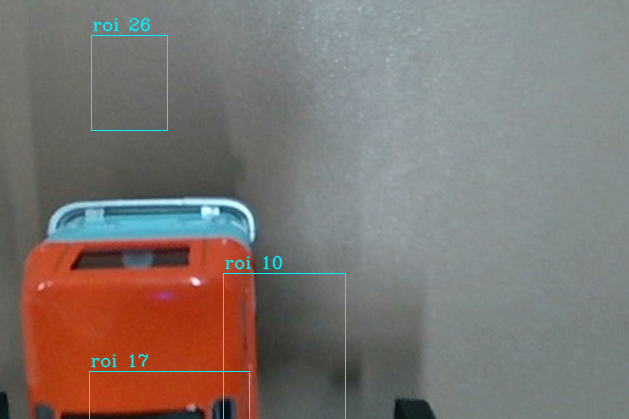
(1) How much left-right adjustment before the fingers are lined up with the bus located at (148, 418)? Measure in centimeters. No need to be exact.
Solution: left by 1
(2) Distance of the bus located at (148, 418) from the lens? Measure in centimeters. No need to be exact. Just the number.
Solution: 12
